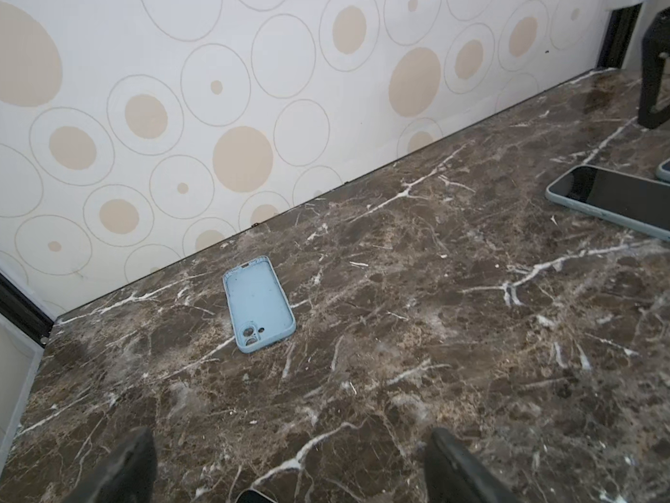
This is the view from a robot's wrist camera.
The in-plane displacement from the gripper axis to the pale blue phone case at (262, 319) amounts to 29 millimetres left and 156 millimetres down.
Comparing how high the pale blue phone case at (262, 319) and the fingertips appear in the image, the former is higher.
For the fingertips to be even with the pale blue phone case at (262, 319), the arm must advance 274 millimetres.
